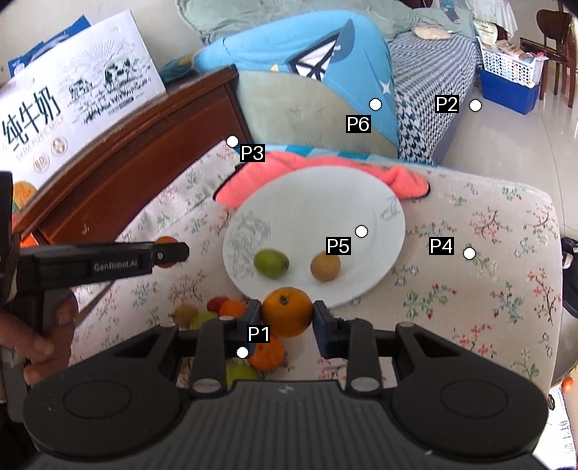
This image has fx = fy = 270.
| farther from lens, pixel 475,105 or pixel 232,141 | pixel 475,105 |
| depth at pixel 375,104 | 34.2 centimetres |
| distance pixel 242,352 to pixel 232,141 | 51.0 centimetres |
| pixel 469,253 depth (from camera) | 23.0 centimetres |
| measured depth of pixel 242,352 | 9.3 centimetres |
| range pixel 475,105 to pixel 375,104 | 138.2 centimetres |
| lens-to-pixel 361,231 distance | 27.8 centimetres |
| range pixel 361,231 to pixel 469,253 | 12.1 centimetres |
